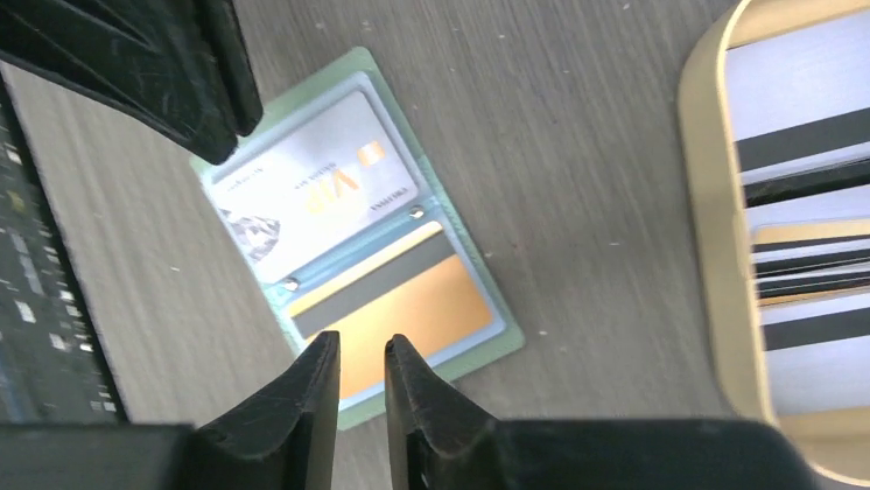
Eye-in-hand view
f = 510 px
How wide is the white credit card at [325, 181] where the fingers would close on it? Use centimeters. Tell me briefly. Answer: My estimate is 6 cm.
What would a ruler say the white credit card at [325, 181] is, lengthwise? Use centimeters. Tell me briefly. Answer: 9 cm.
